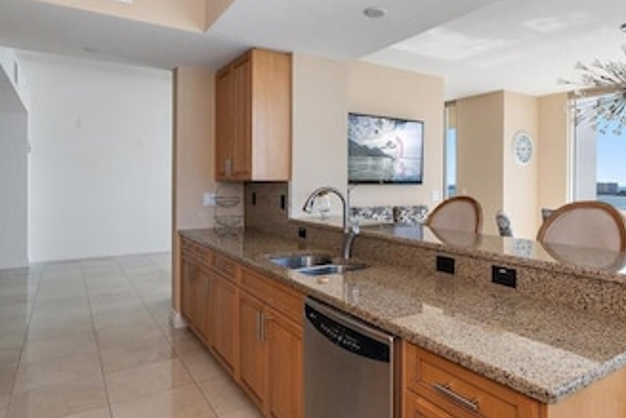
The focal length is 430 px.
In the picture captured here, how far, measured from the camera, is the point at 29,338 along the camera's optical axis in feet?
13.0

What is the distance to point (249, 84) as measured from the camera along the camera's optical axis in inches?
136

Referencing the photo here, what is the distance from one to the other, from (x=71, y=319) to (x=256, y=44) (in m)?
3.12

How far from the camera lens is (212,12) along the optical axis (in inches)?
114

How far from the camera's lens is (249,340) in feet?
8.45

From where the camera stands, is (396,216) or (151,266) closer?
(396,216)

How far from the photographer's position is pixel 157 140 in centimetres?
784

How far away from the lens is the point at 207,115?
420 centimetres

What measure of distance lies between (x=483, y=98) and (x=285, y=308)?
5659 mm

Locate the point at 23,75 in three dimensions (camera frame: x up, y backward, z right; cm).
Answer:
(194, -660, -401)

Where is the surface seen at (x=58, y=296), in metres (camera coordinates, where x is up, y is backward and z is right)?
(-0.95, -5.29, -2.76)

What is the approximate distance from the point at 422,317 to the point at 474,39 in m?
3.52

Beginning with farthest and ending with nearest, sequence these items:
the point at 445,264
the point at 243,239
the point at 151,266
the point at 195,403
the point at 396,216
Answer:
the point at 151,266, the point at 396,216, the point at 243,239, the point at 195,403, the point at 445,264

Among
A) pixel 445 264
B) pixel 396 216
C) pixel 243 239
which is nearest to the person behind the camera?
pixel 445 264

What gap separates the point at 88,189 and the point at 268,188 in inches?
186

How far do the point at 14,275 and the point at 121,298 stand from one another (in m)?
2.24

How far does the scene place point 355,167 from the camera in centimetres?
474

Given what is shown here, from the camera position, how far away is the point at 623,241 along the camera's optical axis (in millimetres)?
1875

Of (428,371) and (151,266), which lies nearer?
(428,371)

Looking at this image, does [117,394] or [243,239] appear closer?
[117,394]

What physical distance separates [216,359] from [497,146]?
5078 mm

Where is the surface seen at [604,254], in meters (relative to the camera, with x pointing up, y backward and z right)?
(-0.18, -1.64, 1.19)

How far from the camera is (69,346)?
3.75 m
